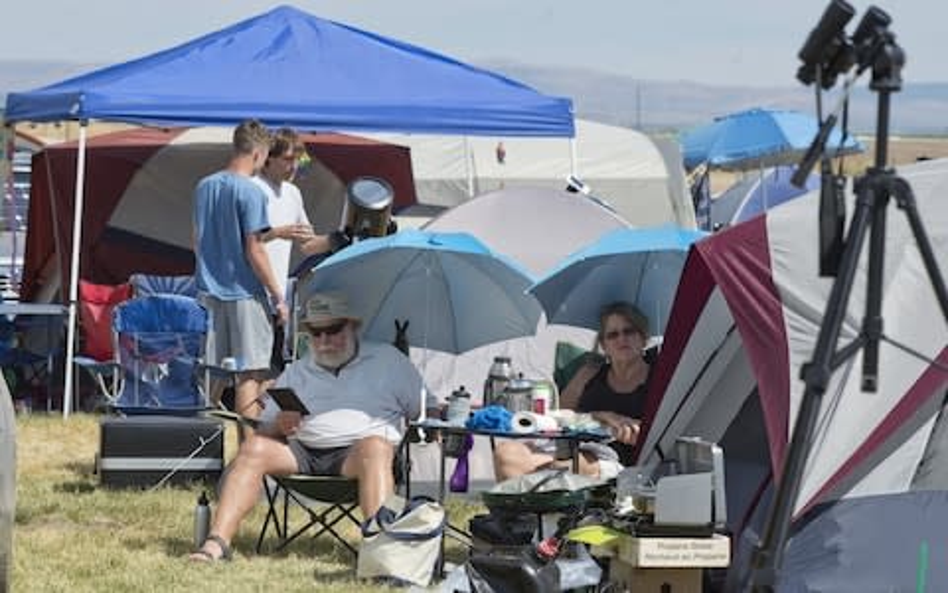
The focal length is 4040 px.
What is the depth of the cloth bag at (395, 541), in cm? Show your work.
Edges: (397, 496), (397, 583)
Real span: about 27.5 cm
Apparent span = 583 - 496 = 87 px
Depth = focal length * real span / apparent span = 4040 * 27.5 / 87 = 1277.0 cm
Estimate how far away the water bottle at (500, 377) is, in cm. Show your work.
Edges: (507, 355), (488, 405)
Real span: about 18.6 cm
Apparent span = sqrt((507 - 488)^2 + (405 - 355)^2) = 53 px
Depth = focal length * real span / apparent span = 4040 * 18.6 / 53 = 1417.8 cm
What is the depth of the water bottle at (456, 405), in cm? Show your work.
Edges: (460, 385), (457, 425)
Real span: about 13.6 cm
Apparent span = sqrt((460 - 457)^2 + (425 - 385)^2) = 40 px
Depth = focal length * real span / apparent span = 4040 * 13.6 / 40 = 1373.6 cm
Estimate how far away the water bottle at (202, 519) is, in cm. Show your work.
Edges: (205, 490), (199, 547)
Real span: about 19.6 cm
Apparent span = sqrt((205 - 199)^2 + (547 - 490)^2) = 57 px
Depth = focal length * real span / apparent span = 4040 * 19.6 / 57 = 1389.2 cm
